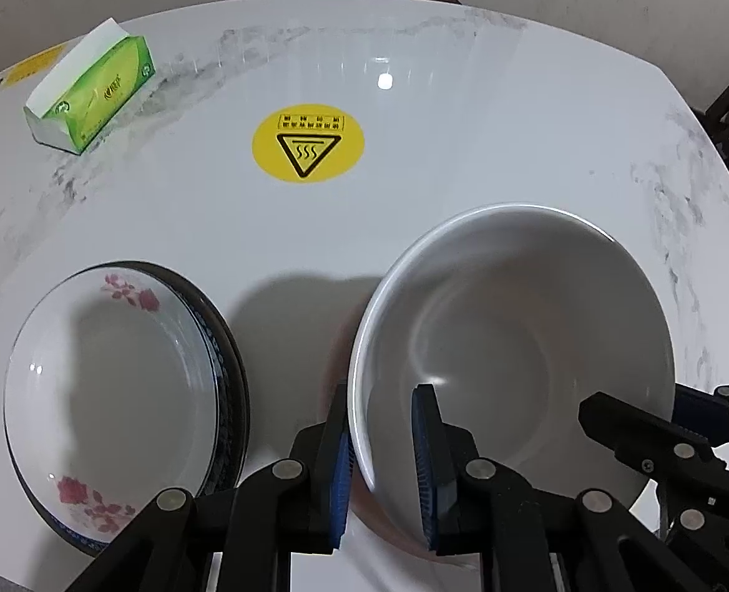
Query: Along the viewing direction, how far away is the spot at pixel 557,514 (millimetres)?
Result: 63 mm
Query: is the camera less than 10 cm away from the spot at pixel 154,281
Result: no
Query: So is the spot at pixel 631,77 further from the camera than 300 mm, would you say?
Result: yes
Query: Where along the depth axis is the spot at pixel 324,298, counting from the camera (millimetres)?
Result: 263 mm
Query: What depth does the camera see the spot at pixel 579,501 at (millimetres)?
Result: 62 mm
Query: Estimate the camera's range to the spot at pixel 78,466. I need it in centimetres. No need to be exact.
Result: 19 cm
